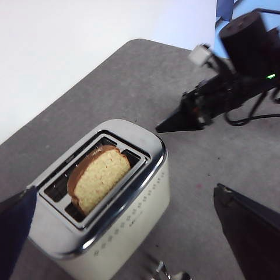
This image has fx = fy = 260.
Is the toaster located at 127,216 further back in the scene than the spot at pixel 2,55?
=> No
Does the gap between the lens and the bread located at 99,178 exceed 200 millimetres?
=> Yes
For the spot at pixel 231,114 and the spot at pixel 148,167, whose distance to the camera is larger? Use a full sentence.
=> Comparing the spot at pixel 148,167 and the spot at pixel 231,114, the more distant object is the spot at pixel 231,114.
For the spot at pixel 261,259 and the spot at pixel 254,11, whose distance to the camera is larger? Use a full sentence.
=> When the spot at pixel 261,259 and the spot at pixel 254,11 are compared by camera distance, the farther is the spot at pixel 254,11.
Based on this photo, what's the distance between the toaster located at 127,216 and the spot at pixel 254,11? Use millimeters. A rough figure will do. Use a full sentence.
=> The vector from the toaster located at 127,216 to the spot at pixel 254,11 has a length of 342 millimetres.
